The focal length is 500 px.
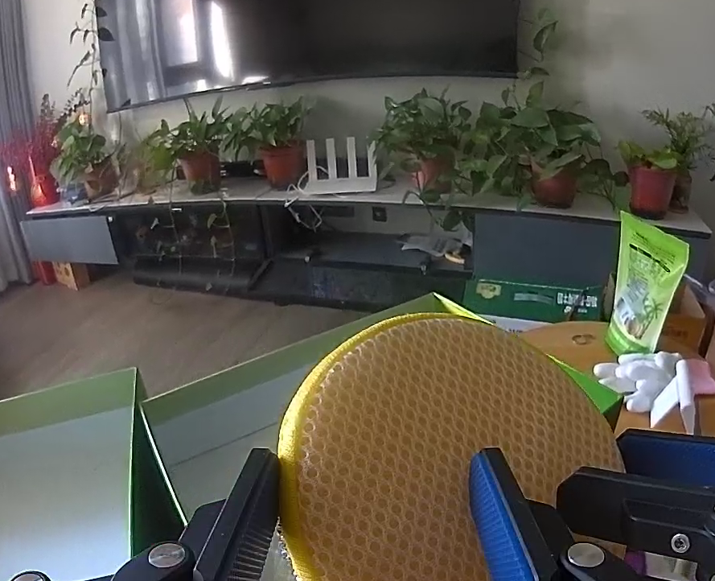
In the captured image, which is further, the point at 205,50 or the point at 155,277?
the point at 155,277

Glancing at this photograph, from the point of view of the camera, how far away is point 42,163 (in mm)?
1904

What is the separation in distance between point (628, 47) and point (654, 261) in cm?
99.5

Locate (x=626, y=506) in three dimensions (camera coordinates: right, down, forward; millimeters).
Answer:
(63, 50, 96)

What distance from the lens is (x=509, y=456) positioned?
0.403 feet

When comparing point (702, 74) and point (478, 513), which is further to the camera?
point (702, 74)

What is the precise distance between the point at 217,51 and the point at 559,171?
4.102 feet

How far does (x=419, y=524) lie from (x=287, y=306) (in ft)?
5.340

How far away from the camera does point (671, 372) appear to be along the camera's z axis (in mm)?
539

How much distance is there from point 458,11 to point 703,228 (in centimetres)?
93.9

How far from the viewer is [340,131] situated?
161.7cm

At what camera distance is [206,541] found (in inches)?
3.13

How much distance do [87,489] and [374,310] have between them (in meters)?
1.132

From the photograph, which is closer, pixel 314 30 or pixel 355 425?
pixel 355 425

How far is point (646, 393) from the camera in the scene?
1.762 ft

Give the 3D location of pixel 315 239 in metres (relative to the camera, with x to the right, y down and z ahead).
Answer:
(-0.147, -0.180, 1.740)

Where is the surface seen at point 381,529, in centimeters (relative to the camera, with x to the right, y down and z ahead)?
(0.5, 5.5, 10.4)

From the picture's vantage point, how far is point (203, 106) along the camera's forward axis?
5.740 feet

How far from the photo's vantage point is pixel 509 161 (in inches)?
49.17

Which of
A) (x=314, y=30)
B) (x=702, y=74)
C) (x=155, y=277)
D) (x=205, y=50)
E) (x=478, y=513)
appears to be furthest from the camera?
(x=155, y=277)

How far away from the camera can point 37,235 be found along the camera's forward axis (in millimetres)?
2022

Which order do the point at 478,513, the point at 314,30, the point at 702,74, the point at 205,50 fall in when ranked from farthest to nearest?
1. the point at 205,50
2. the point at 314,30
3. the point at 702,74
4. the point at 478,513

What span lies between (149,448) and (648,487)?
293 mm
